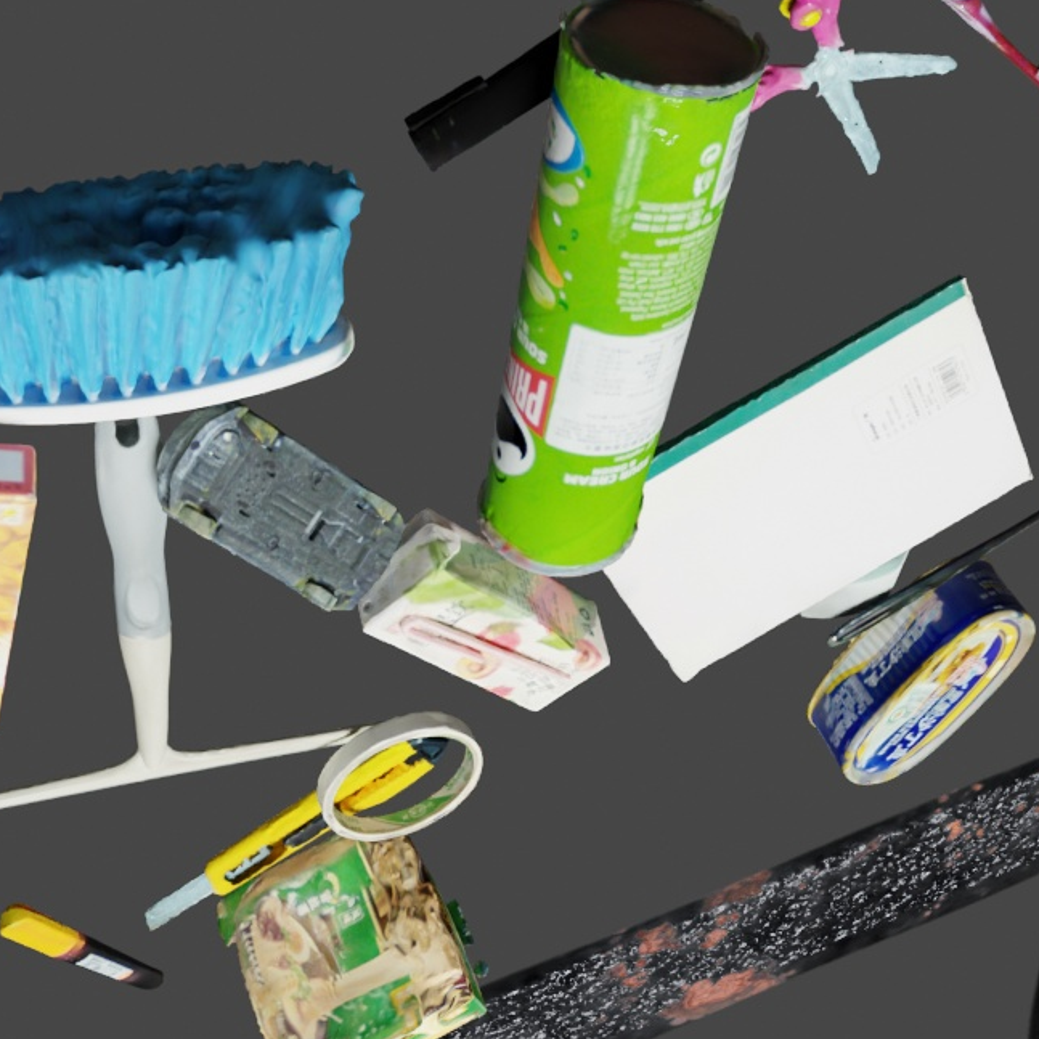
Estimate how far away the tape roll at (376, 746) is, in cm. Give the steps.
Endpoints: (319, 807), (481, 748)
Actual size ≈ 8.8 cm
Apparent size = sqrt((481 - 319)^2 + (807 - 748)^2) = 172 px
Focal length ≈ 1470 px
Distance = focal length * actual size / apparent size = 1470 * 8.8 / 172 = 75.2 cm
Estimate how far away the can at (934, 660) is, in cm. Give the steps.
Endpoints: (827, 746), (1019, 601)
Actual size ≈ 14.0 cm
Apparent size = sqrt((1019 - 827)^2 + (746 - 601)^2) = 241 px
Distance = focal length * actual size / apparent size = 1470 * 14.0 / 241 = 85.4 cm
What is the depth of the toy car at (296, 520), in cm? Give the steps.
Endpoints: (169, 435), (380, 576)
Actual size ≈ 10.4 cm
Apparent size = sqrt((380 - 169)^2 + (576 - 435)^2) = 254 px
Distance = focal length * actual size / apparent size = 1470 * 10.4 / 254 = 60.2 cm
